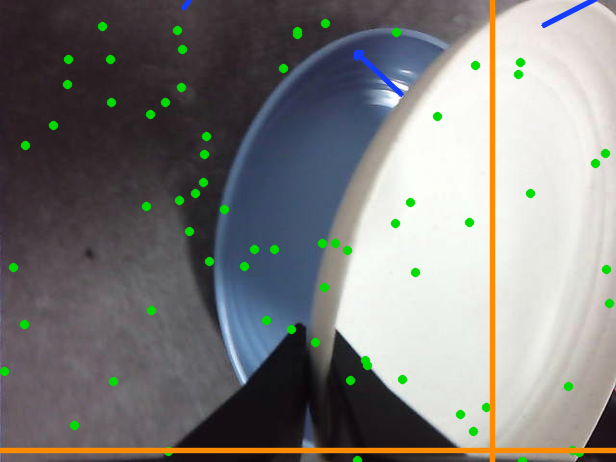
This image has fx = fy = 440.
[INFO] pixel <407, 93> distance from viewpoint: 96 millimeters.
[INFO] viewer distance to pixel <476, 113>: 141 millimeters.
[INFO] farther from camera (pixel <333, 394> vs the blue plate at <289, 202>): The blue plate at <289, 202>.
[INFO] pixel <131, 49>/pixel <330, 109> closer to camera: Pixel <131, 49>.
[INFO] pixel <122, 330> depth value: 170 millimeters.
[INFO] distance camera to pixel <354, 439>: 73 millimeters.
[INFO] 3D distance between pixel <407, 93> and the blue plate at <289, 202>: 108 millimeters.
